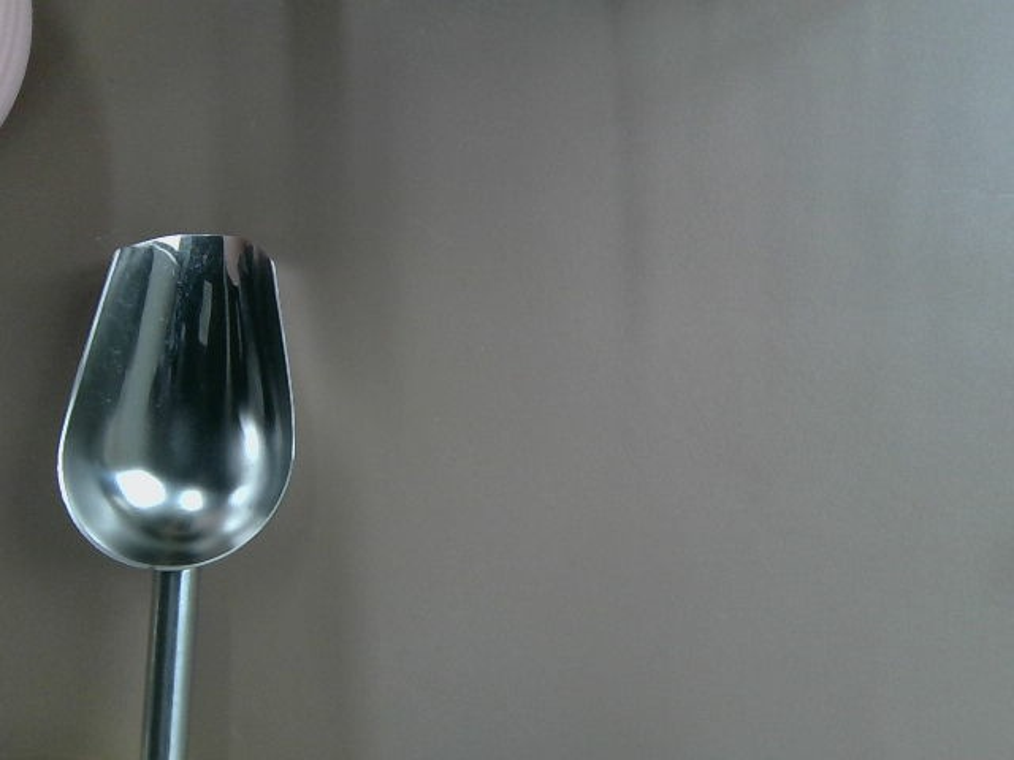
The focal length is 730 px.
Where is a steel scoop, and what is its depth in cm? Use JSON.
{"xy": [176, 414], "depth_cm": 32.4}
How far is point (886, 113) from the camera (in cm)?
36.5
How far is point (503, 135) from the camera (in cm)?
35.3
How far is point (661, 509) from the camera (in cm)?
37.1
